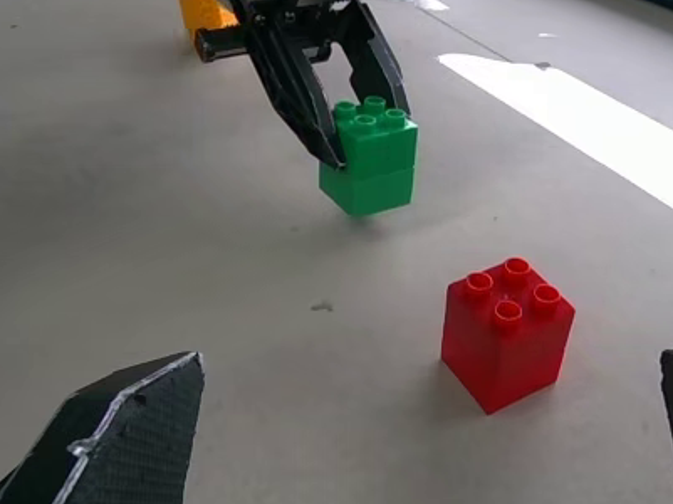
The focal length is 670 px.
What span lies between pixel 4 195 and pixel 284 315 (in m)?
0.163

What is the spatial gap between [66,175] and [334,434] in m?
0.204

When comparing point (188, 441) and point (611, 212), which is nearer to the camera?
point (188, 441)

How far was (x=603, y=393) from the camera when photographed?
0.700 ft

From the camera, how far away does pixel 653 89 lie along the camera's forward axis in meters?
0.380

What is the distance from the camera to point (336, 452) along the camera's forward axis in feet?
0.666

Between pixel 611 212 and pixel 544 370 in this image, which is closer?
pixel 544 370

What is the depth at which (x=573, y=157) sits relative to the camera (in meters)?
0.324

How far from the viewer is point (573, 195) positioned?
299 millimetres

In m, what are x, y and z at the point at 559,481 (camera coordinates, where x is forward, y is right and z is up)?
(0.190, 0.068, -0.069)

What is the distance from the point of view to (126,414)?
7.6 centimetres

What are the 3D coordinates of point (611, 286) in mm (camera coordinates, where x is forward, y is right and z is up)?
(252, 109, -14)

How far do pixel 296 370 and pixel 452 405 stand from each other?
5.6 centimetres

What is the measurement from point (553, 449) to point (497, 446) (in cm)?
1.7

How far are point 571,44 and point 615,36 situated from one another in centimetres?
3.6

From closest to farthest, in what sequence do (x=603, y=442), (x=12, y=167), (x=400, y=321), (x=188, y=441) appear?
(x=188, y=441) < (x=603, y=442) < (x=400, y=321) < (x=12, y=167)

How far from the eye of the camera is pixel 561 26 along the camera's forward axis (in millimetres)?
454

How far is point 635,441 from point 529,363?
0.042 meters

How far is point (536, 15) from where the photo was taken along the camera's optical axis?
467 mm

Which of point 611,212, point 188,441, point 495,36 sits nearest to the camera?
point 188,441

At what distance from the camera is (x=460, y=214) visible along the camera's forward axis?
29.1cm

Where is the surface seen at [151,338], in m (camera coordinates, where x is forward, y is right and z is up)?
(0.245, -0.067, -0.032)

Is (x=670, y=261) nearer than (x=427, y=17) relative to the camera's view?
Yes
